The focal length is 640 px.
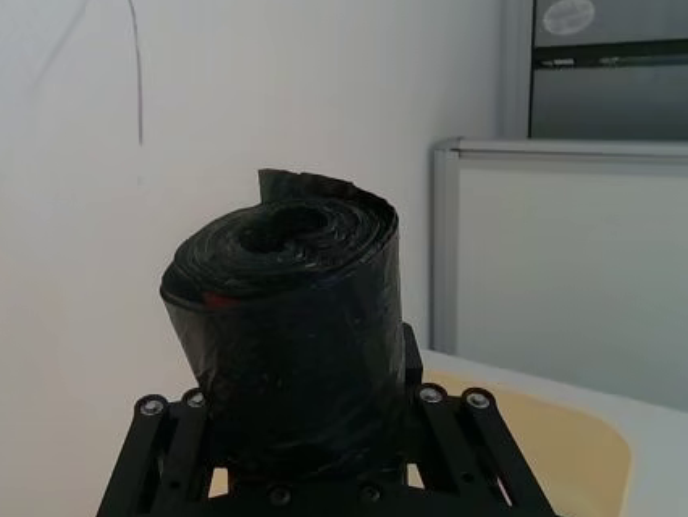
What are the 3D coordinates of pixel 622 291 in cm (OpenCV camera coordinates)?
(31.4, 3.8, 74.5)

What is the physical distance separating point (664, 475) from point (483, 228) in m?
0.347

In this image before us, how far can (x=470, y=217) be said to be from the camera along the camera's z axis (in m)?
0.802

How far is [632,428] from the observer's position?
61.3 centimetres

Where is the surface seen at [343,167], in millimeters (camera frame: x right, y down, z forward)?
(-2, -85, 594)

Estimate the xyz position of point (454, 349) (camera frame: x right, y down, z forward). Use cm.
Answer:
(14.7, 12.3, 86.7)

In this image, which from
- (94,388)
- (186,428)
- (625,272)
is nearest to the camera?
(186,428)

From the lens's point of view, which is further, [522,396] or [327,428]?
[522,396]

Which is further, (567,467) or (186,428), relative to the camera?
(567,467)

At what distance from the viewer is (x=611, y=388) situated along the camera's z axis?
0.785 m

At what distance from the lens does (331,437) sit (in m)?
0.136

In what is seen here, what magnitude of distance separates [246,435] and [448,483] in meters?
0.045

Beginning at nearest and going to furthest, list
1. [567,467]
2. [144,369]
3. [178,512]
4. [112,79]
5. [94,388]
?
[178,512] < [112,79] < [94,388] < [144,369] < [567,467]

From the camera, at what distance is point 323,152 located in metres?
0.554

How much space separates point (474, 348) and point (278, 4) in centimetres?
54.2

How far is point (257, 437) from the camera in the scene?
0.446 ft

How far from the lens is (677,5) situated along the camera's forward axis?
0.833 metres

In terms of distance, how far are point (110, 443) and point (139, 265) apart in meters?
0.122

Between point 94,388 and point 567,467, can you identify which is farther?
point 567,467

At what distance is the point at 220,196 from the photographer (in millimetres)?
451

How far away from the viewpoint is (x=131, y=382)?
41.5cm

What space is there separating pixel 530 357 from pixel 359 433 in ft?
2.384

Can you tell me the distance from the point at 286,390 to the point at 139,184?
29.0cm
